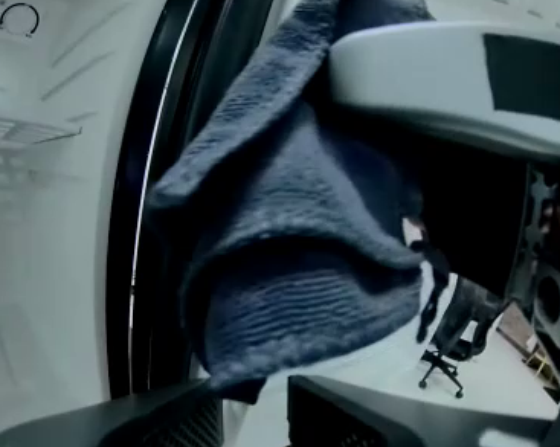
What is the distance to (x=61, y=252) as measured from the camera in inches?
4.57

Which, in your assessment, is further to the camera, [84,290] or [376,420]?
[84,290]

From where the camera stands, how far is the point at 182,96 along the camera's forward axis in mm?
103

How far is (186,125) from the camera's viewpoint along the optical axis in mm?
104

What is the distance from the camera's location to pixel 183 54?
0.102 metres

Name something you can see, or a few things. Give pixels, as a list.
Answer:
- dial (19, 17)

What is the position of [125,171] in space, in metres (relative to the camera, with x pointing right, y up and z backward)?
(-0.085, 0.032, -0.113)

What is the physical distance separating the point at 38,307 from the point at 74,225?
8.4 cm

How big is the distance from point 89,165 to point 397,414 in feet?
0.570

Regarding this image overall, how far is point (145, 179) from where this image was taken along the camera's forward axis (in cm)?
11.1

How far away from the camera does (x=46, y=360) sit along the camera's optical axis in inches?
4.39

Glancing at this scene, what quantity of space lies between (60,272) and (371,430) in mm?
190

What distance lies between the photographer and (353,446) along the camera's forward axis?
0.127ft

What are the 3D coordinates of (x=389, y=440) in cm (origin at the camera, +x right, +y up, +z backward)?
(2.3, -4.0, -3.1)

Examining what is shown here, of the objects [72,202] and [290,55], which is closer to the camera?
[290,55]

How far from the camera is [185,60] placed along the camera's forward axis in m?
0.102

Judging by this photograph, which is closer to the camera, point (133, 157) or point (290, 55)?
point (290, 55)
